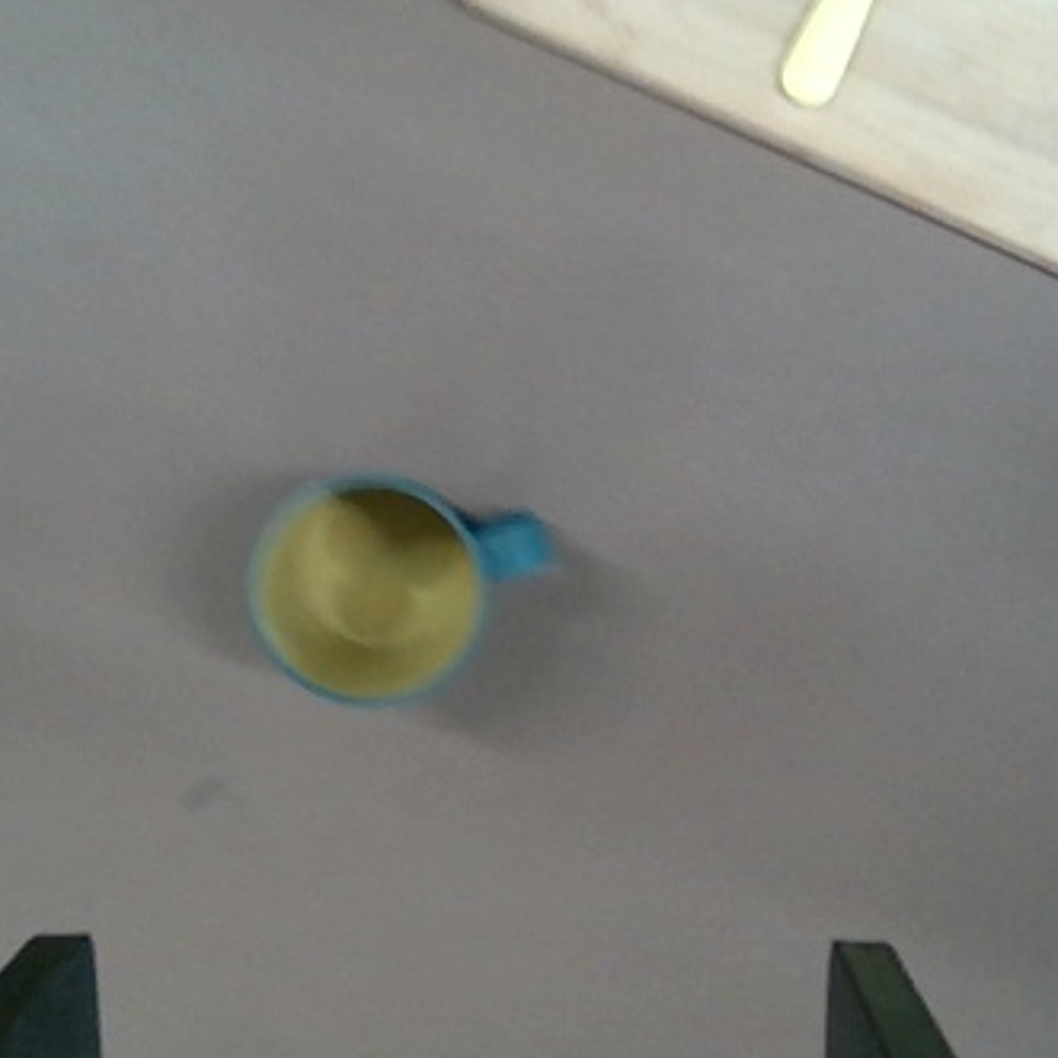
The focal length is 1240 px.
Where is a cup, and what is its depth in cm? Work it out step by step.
Location: (372, 580)
Opposite edges: (252, 556), (483, 621)
Span in the image = √((483 − 252)² + (621 − 556)²) = 240 px
Real span ≈ 9.9 cm
Distance from the camera = focal length × real span ÷ span in the image = 1240 × 9.9 ÷ 240 = 51.1 cm
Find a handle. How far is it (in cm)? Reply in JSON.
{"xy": [819, 59], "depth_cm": 50.2}
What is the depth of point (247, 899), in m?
0.541
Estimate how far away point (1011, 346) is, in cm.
53.8
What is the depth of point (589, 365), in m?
0.529
